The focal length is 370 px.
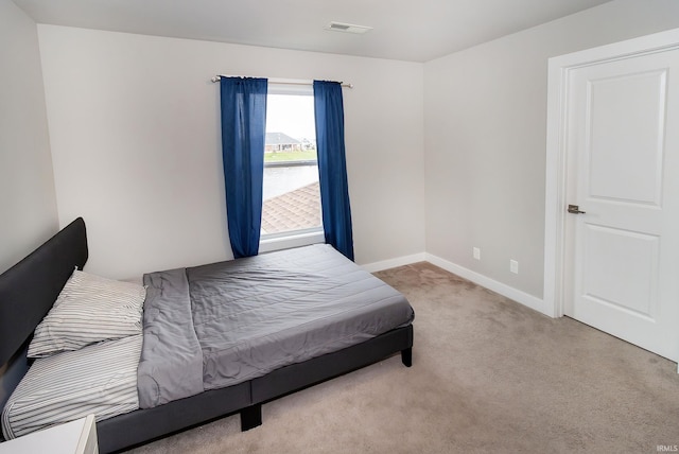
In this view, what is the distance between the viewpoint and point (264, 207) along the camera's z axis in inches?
151

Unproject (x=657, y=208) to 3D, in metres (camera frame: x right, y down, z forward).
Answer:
(2.14, -0.13, 2.49)

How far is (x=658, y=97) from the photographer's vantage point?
2.41 m

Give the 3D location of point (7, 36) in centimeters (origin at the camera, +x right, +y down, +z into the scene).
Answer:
(-200, -115, 223)

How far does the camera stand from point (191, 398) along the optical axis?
1874mm

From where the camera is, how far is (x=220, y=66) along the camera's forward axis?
3.33 m

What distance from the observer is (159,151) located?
127 inches

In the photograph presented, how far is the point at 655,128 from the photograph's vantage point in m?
2.44

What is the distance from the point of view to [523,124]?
10.6ft

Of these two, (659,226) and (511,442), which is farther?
(659,226)

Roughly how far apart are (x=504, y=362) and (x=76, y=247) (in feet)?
10.2

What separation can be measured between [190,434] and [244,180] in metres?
2.12

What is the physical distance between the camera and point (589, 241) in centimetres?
293

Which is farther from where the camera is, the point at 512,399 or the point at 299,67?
the point at 299,67

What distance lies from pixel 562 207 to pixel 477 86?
1.44 m

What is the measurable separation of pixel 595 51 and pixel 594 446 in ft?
8.32

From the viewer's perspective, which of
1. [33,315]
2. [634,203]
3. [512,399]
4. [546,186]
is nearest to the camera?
[33,315]

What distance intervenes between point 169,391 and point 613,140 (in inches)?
129

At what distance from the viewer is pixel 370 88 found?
13.4ft

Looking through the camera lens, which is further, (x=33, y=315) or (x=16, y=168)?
(x=16, y=168)

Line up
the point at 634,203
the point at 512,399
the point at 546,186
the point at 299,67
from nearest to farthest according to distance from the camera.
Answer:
the point at 512,399, the point at 634,203, the point at 546,186, the point at 299,67

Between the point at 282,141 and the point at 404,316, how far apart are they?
2273 millimetres

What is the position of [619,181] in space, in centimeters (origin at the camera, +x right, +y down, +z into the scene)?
(203, -33, 268)
